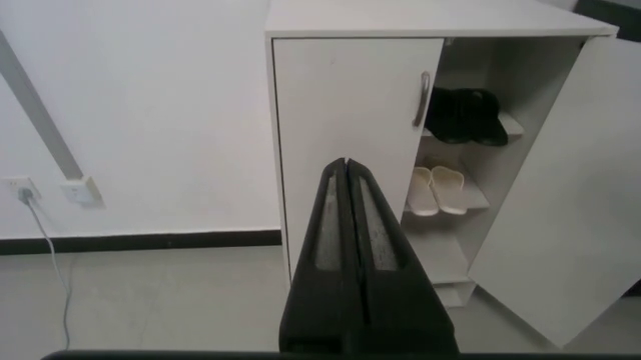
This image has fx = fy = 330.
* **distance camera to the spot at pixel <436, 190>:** 0.752 meters
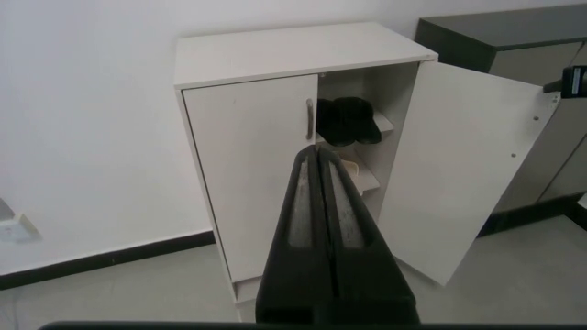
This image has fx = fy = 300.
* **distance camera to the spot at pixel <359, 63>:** 0.508 meters
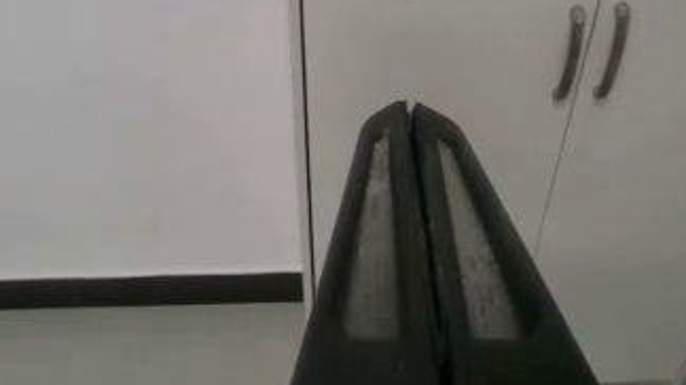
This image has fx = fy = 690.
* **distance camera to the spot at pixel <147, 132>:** 0.899 meters
